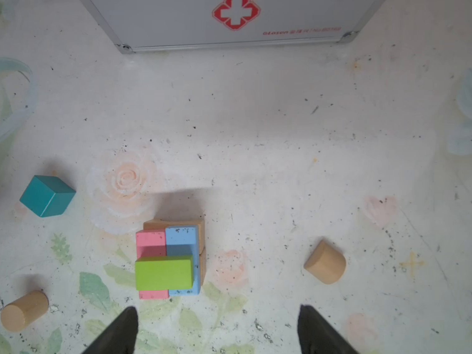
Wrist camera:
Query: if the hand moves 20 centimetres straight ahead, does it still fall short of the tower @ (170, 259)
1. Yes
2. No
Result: 2
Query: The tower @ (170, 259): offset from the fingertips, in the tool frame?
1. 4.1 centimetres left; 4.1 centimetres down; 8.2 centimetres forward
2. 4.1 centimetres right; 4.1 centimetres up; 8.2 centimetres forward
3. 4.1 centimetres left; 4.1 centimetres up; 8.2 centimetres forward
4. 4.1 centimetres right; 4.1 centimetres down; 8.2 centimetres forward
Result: 1
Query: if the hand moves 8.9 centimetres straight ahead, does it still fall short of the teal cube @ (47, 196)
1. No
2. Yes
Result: 2
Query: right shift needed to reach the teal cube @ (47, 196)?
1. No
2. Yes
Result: 1
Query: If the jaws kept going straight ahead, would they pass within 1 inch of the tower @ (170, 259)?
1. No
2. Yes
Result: 1
